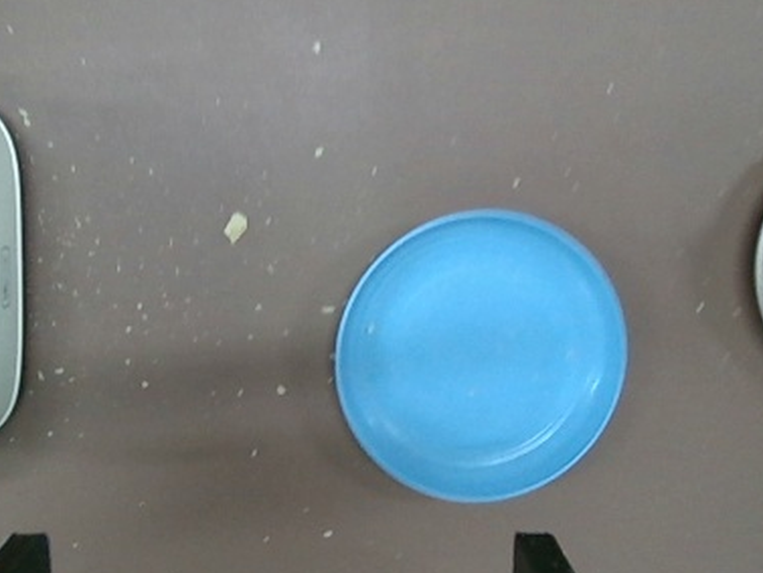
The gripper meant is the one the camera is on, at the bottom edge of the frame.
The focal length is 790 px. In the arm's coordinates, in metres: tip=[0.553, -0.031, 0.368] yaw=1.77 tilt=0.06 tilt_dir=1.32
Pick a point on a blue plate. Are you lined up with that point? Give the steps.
Blue plate: at (482, 351)
Spot straight below the gripper: (291, 283)
Offset right in the image ≈ 0.132 m
Offset up in the image ≈ -0.050 m
Image right, in the arm's axes = (cos(yaw), sin(yaw)) = (cos(1.77), sin(1.77)) = (-0.198, 0.980)
Image up, in the arm's axes = (-sin(yaw), cos(yaw)) = (-0.980, -0.198)
Move = offset right * image right + offset up * image up = 0.132 * (-0.198, 0.980) + (-0.050) * (-0.980, -0.198) = (0.023, 0.139) m
Goal = tip + move = (0.553, -0.031) + (0.023, 0.139) = (0.576, 0.108) m
Length of the move = sqrt(0.023^2 + 0.139^2) = 0.141 m
Lined up (within 0.02 m)? 0.141 >= 0.02, so no
